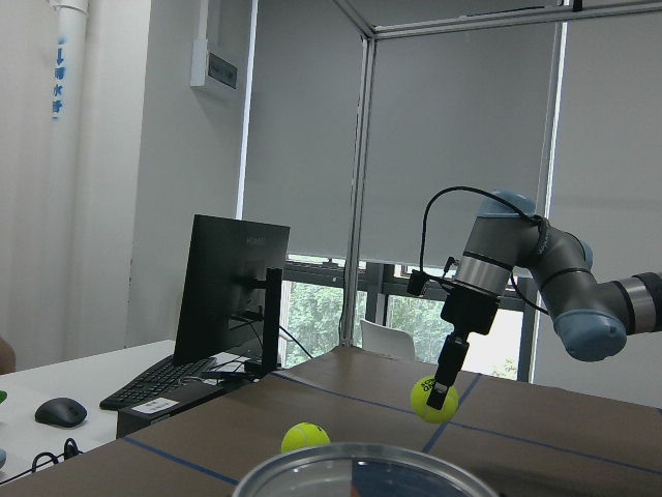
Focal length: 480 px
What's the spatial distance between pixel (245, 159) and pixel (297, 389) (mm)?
They're about 2173 millimeters apart.
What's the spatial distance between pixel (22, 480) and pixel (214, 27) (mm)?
They're about 2493 millimeters apart.
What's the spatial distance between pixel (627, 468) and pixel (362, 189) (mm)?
They're about 907 millimeters apart.
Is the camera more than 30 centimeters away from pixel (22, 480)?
Yep
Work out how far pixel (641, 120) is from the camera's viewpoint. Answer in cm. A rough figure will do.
The camera is 215 centimeters from pixel (641, 120).
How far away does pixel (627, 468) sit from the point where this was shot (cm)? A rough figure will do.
Depth: 75 centimeters.
